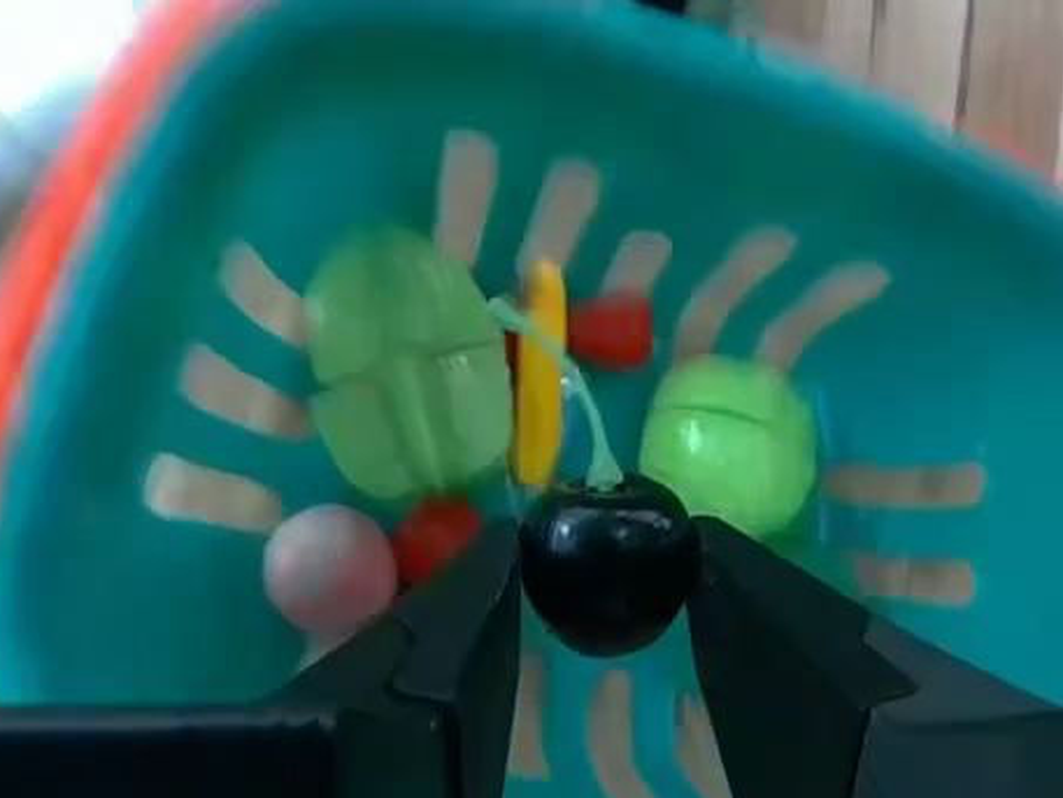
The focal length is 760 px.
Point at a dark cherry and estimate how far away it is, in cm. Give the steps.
Position in the image: (612, 550)
Edges: (603, 492), (620, 654)
Span in pixels = sqrt((620 - 603)**2 + (654 - 492)**2) = 163 px
Actual span ~ 2.3 cm
Distance = focal length * actual span / span in pixels = 760 * 2.3 / 163 = 10.7 cm
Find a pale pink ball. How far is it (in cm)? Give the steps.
Position in the image: (326, 554)
Edges: (275, 605), (383, 533)
Span in pixels = sqrt((383 - 275)**2 + (605 - 533)**2) = 130 px
Actual span ~ 3.3 cm
Distance = focal length * actual span / span in pixels = 760 * 3.3 / 130 = 19.3 cm
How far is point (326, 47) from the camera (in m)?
0.147
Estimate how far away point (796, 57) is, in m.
0.268
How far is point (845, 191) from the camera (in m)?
0.167
